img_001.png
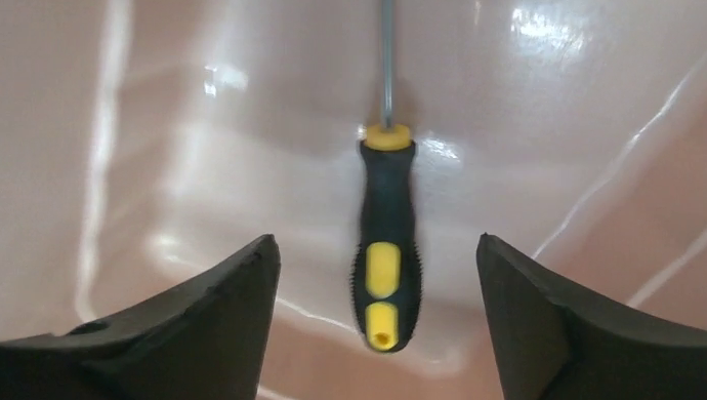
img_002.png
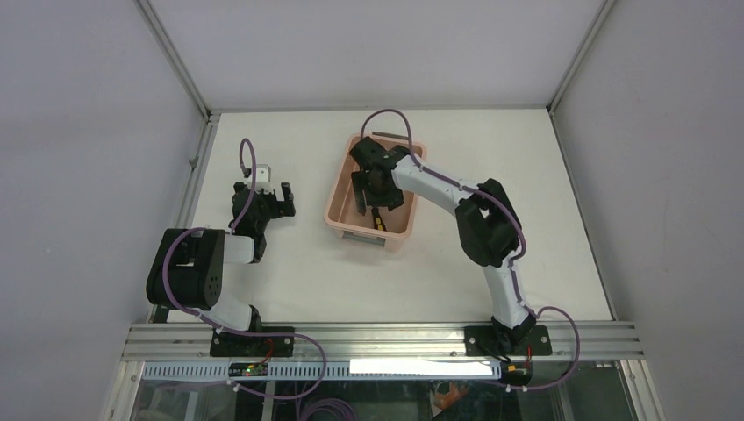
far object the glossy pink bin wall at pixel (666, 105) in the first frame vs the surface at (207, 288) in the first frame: The glossy pink bin wall at pixel (666, 105) in the first frame.
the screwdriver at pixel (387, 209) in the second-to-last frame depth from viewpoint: 0.16 metres.
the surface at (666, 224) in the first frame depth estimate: 0.14 metres.
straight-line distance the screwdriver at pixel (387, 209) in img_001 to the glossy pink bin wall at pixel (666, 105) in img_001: 0.10 metres.
